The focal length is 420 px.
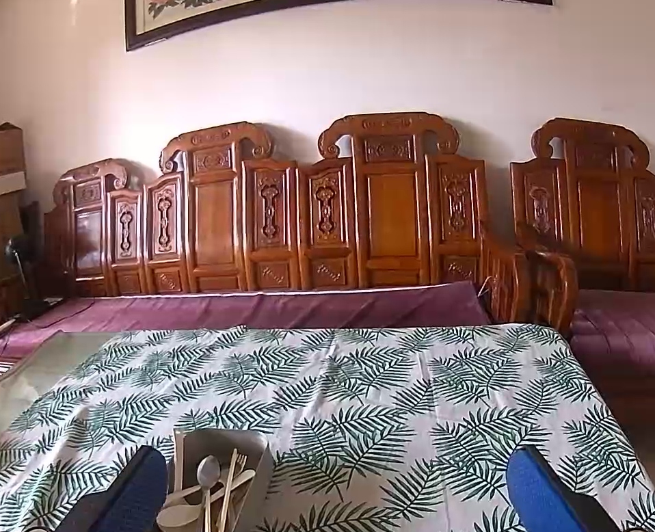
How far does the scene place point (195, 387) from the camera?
0.751 m

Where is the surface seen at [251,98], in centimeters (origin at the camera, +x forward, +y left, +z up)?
(162.7, 31.1, 70.1)

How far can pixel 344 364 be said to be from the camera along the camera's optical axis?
0.794 meters

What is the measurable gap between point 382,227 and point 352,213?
0.409 feet

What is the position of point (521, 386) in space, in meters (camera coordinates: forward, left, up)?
(0.659, -0.340, -0.201)

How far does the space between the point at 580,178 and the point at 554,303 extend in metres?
0.664

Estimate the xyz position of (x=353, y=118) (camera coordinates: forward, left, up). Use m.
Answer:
(1.540, -0.094, 0.566)

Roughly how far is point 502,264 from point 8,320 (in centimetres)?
204.5

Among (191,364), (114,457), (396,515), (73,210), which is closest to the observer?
(396,515)

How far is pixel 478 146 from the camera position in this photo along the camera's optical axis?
1.502 m

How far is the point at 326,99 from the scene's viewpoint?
1.575 meters

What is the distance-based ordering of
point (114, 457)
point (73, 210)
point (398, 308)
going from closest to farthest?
point (114, 457), point (398, 308), point (73, 210)

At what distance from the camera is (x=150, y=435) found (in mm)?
607

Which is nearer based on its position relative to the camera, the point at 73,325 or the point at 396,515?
the point at 396,515

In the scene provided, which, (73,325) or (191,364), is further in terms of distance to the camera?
(73,325)

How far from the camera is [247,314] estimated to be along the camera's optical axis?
1404mm

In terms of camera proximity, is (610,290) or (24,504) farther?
(610,290)

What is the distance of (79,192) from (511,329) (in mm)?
1973

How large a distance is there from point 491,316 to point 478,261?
1.025ft

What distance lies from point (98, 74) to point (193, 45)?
54.6 cm

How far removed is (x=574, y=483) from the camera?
1.379 ft

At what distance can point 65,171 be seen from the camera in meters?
1.860

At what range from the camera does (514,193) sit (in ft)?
4.774
